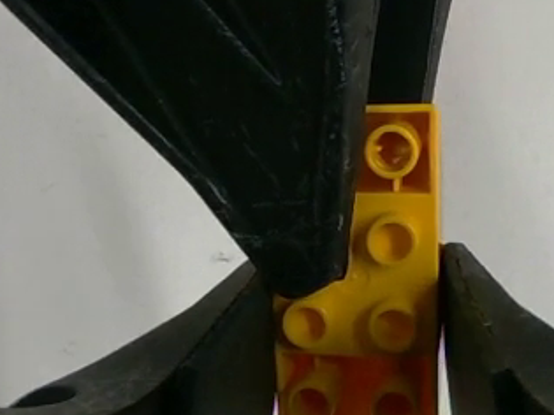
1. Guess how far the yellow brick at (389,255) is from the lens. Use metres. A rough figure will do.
roughly 0.13m
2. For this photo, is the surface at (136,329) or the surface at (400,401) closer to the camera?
the surface at (400,401)
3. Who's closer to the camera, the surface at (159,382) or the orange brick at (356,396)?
the surface at (159,382)
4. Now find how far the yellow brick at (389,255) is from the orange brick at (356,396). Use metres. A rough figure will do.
roughly 0.03m
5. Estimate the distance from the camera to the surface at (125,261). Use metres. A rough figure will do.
roughly 0.39m
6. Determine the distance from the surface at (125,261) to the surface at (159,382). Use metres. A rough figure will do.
roughly 0.31m
